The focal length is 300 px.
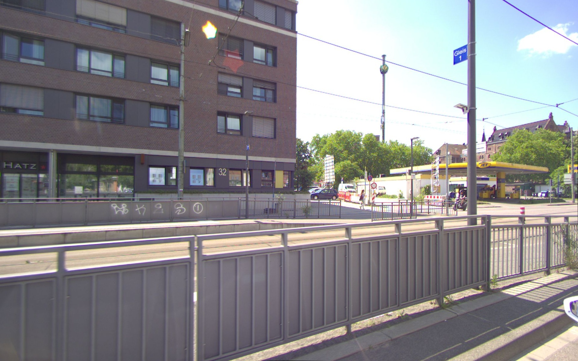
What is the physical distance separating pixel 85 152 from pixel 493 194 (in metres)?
60.6

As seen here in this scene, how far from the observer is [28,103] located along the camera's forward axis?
17.3 metres

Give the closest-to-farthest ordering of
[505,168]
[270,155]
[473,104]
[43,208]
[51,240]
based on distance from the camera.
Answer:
[473,104]
[51,240]
[43,208]
[270,155]
[505,168]

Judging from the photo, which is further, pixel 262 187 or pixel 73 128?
pixel 262 187

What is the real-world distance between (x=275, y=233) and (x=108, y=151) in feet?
51.6

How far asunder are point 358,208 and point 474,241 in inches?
806

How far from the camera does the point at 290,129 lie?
83.5 feet

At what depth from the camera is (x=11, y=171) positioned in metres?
18.6

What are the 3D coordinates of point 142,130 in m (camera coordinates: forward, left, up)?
(20.04, 10.03, 3.42)

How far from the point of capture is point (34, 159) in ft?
62.2

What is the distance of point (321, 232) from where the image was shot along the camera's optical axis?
407 inches

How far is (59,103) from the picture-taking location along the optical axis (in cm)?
1797

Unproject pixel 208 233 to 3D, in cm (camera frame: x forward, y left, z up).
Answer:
(1006, 281, -166)

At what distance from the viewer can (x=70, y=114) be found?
18.3m

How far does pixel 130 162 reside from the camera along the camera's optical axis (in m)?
21.5

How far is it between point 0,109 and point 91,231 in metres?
14.3

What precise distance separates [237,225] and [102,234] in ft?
13.8

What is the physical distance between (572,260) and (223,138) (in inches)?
815

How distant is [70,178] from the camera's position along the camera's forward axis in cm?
1985

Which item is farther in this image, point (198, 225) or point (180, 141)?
point (180, 141)

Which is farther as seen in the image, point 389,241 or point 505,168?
point 505,168

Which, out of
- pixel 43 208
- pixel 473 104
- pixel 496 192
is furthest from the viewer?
pixel 496 192

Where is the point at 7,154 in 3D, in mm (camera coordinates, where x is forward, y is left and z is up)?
(18408, 17595, 1690)
